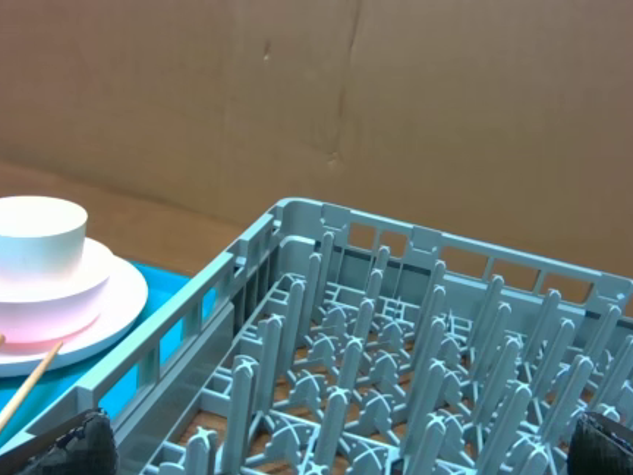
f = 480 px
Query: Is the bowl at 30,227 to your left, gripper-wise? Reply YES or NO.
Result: YES
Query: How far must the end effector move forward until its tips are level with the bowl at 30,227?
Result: roughly 0.246 metres
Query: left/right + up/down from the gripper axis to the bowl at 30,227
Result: 0.226 metres left / 0.048 metres down
